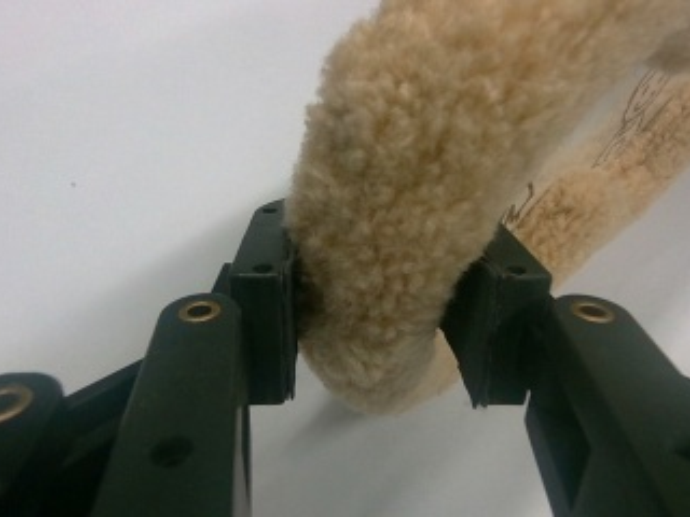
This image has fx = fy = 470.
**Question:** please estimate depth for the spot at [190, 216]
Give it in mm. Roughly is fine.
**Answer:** From the viewpoint of this photo, the spot at [190, 216] is 171 mm away.

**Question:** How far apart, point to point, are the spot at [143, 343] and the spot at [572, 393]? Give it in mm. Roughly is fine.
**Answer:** The straight-line distance between the spot at [143, 343] and the spot at [572, 393] is 123 mm.

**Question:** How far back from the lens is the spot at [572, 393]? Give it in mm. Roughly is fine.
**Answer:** From the viewpoint of this photo, the spot at [572, 393] is 66 mm away.

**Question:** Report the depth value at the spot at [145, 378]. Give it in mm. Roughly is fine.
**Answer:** The spot at [145, 378] appears at a camera distance of 63 mm.

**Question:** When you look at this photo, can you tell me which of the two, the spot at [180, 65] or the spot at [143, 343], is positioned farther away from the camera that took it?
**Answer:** From the camera's viewpoint, the farther of the spot at [180, 65] and the spot at [143, 343] is the spot at [180, 65].

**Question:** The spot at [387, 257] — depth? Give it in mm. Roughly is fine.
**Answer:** The distance from the camera to the spot at [387, 257] comes out to 90 mm.

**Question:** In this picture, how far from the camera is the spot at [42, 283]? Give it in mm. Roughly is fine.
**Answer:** The spot at [42, 283] appears at a camera distance of 148 mm.

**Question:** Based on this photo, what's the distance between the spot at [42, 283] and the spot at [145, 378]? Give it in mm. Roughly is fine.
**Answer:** In the real scene, the spot at [42, 283] and the spot at [145, 378] are separated by 111 mm, point to point.

